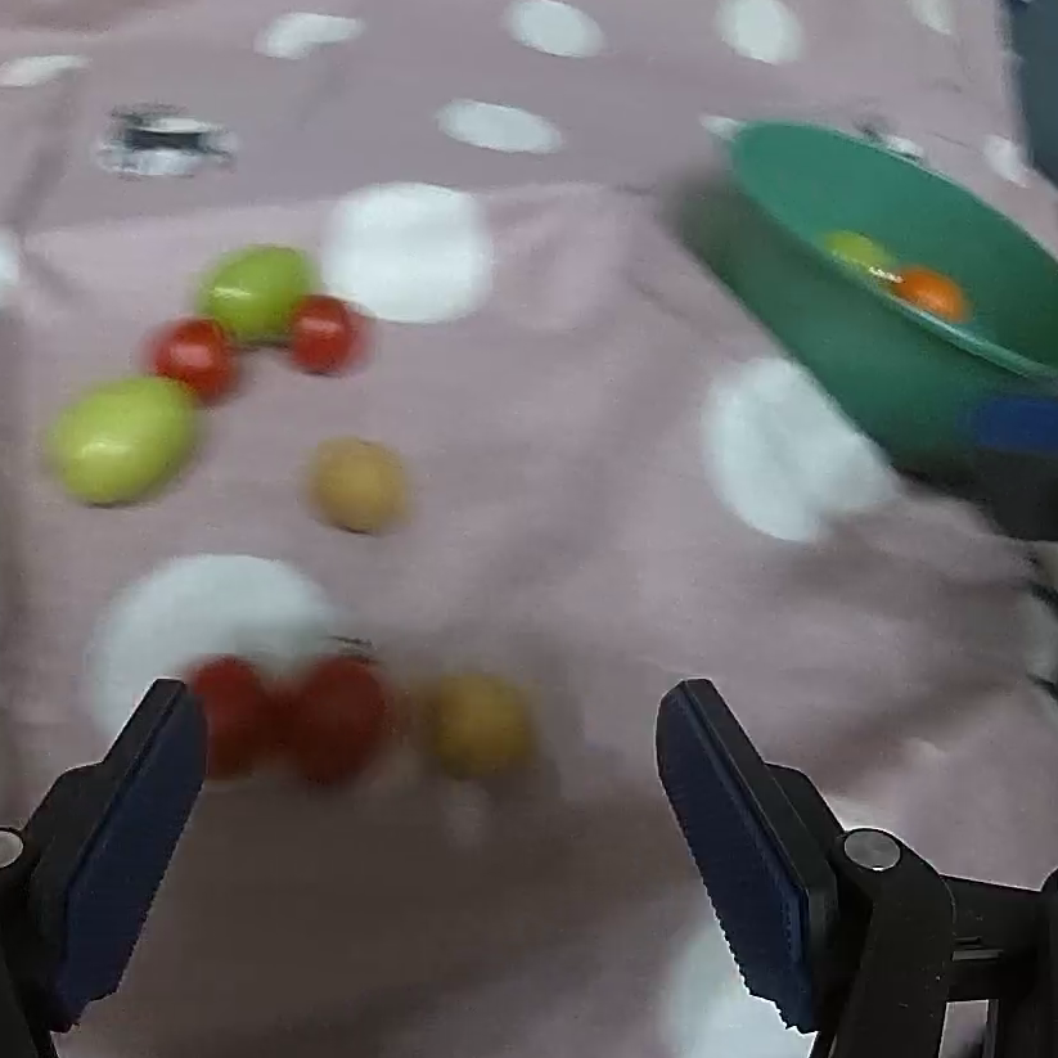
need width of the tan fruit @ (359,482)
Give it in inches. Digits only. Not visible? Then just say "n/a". 1.2
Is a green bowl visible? yes
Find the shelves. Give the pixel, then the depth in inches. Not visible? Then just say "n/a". n/a
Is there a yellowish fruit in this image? yes
